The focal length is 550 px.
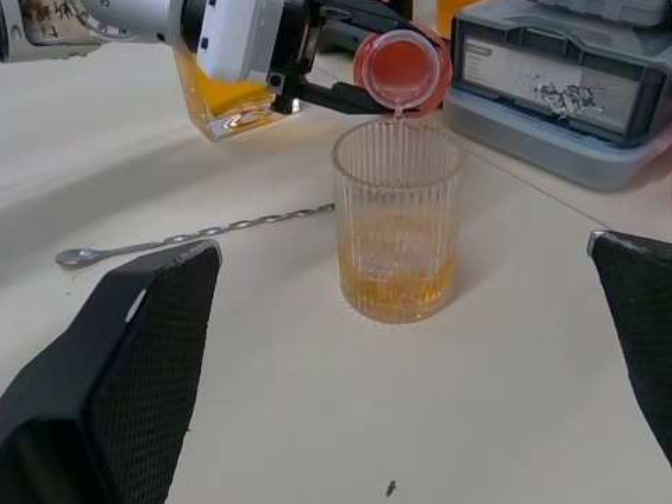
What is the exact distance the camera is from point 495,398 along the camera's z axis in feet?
0.891

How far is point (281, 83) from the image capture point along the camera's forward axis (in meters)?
0.308

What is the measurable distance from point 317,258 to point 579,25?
25.8cm

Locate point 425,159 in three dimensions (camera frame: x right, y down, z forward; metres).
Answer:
(0.049, -0.051, 0.297)

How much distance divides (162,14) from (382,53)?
0.123 metres

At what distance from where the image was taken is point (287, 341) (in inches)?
11.96

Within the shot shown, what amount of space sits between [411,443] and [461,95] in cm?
29.4

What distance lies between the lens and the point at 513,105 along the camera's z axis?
422 millimetres

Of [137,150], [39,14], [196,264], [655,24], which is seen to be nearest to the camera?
[196,264]

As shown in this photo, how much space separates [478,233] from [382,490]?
186 millimetres

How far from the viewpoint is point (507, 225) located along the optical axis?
372 mm

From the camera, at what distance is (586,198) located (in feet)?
1.269

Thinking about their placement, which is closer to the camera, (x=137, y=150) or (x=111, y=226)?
(x=111, y=226)

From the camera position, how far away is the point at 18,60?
301 mm

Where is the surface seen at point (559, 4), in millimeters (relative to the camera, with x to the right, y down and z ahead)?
(172, -190, 400)

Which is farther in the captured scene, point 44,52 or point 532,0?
point 532,0

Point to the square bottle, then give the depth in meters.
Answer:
[221,95], 0.446 meters

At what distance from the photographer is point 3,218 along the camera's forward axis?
0.388 meters
